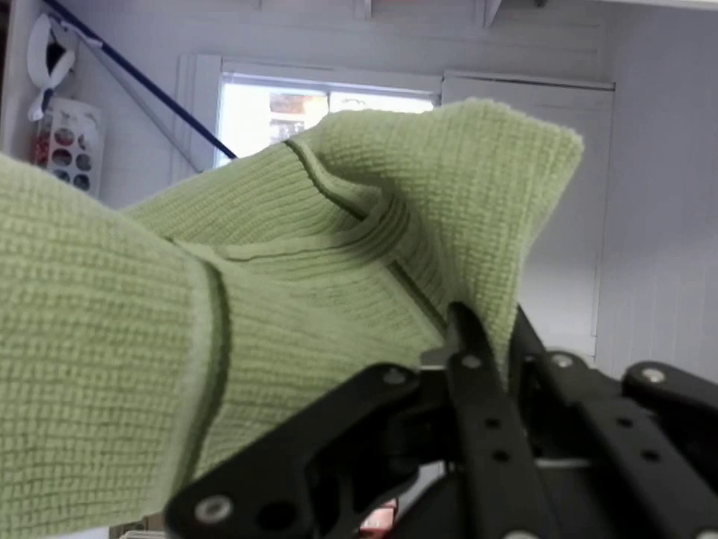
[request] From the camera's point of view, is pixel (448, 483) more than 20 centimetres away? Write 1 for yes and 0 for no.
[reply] 0
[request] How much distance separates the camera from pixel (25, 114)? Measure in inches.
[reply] 60.7 inches.
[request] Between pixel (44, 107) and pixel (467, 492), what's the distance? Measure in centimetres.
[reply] 181.7 centimetres.
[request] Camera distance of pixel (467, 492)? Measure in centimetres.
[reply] 8.0 centimetres.
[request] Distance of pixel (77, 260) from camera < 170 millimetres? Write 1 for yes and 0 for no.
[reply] 1
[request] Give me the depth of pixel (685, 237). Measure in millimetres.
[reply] 1318 millimetres.
